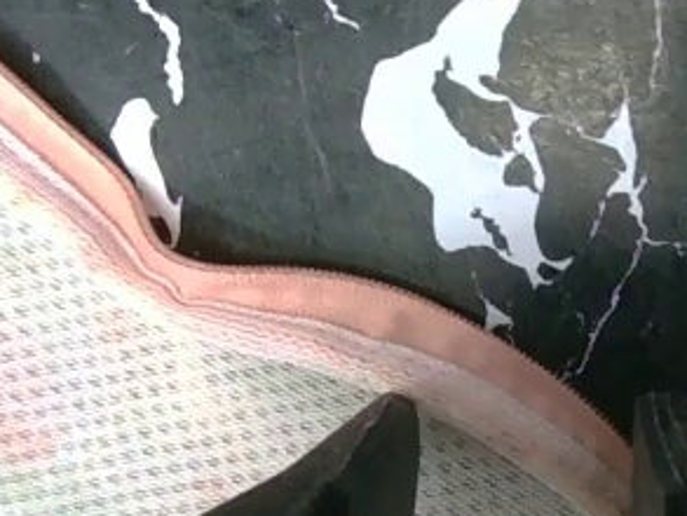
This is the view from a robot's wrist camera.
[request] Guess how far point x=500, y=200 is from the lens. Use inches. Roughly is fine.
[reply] approximately 6 in
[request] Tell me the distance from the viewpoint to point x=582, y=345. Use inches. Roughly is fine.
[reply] approximately 6 in
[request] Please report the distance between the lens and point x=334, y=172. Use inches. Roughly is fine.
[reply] approximately 6 in
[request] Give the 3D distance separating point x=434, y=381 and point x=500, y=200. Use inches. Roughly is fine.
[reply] approximately 1 in
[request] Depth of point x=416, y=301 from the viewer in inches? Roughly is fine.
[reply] approximately 6 in
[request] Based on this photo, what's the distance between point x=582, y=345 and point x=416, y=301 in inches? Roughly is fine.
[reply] approximately 1 in
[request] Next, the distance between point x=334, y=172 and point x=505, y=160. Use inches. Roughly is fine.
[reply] approximately 1 in
